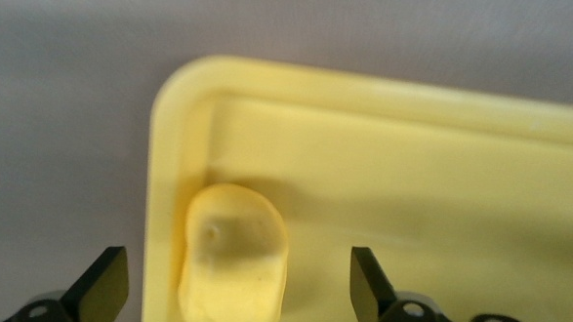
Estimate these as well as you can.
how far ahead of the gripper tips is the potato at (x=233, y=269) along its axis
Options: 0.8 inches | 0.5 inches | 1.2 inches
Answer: 1.2 inches
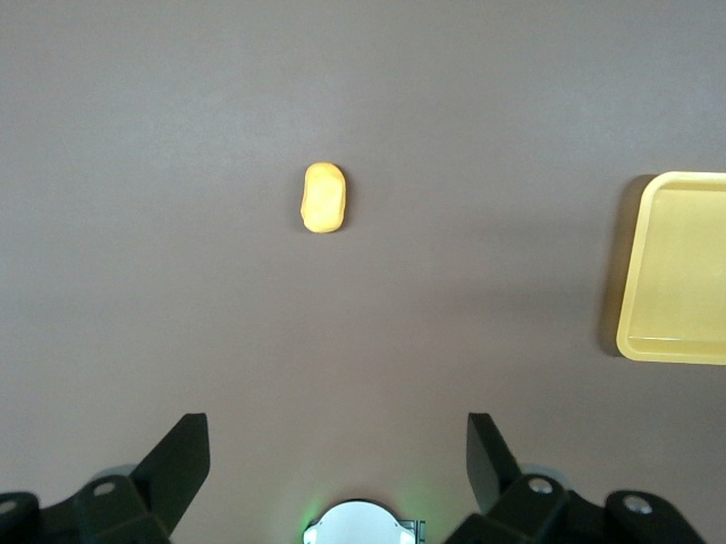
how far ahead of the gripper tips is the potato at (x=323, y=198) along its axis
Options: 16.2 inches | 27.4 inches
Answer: 16.2 inches
